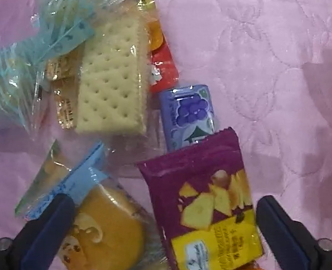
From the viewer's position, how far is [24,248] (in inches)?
2.52

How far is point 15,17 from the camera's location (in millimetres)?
193

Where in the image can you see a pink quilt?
(291, 3)

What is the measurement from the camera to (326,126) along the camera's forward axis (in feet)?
0.406

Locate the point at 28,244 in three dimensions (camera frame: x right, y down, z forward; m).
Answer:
(-0.051, 0.041, 0.067)

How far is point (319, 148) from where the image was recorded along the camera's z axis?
4.85 inches

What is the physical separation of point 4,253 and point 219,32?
0.556 ft

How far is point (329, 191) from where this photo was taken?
11.8cm

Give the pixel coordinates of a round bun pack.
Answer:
(104, 238)

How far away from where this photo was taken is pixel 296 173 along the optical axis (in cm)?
12.5

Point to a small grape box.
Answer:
(190, 111)

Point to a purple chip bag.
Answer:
(205, 212)

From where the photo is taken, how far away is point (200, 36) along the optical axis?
14.6 centimetres

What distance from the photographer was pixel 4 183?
16.5 centimetres

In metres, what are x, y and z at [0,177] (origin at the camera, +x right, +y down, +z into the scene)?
(-0.151, 0.039, 0.167)

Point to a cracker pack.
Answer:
(112, 81)
